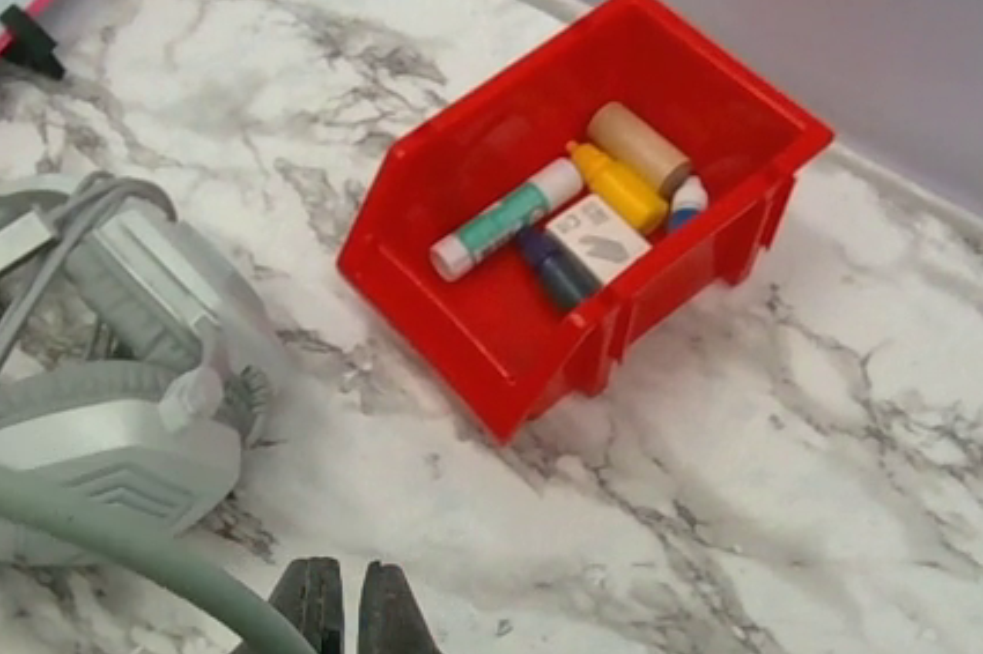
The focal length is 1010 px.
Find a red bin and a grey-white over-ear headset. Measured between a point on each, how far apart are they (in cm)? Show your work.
Red bin: pixel (669, 63), depth ~ 45.1 cm
Grey-white over-ear headset: pixel (130, 426), depth ~ 36.5 cm
Gap in the image plane ~ 27.6 cm
Depth gap = 45.1 - 36.5 = 8.6 cm
Total distance = sqrt(gap in the image plane**2 + depth gap**2) = sqrt(27.6**2 + 8.6**2) = 28.9 cm
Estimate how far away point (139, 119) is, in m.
0.554
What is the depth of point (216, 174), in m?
0.533
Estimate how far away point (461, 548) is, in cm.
43.5
